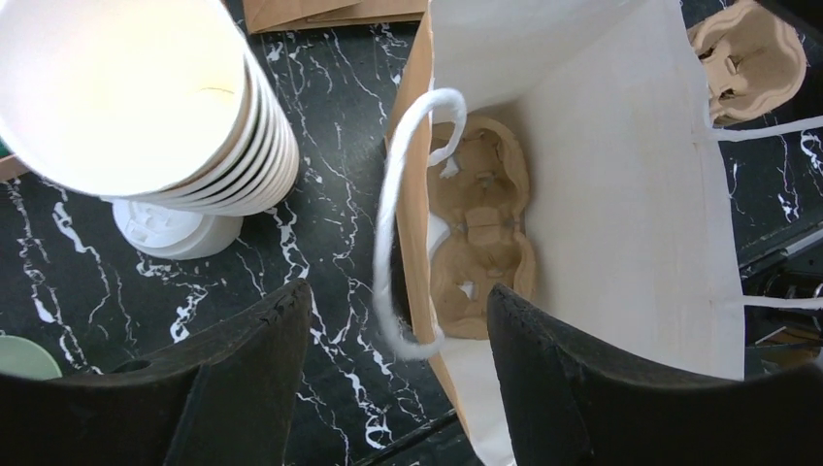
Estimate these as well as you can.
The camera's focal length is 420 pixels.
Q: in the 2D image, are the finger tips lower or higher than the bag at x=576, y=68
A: Lower
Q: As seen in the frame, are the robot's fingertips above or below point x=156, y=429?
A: Above
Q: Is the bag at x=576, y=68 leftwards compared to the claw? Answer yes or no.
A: No
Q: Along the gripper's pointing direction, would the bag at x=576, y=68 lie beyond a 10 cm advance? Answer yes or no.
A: Yes
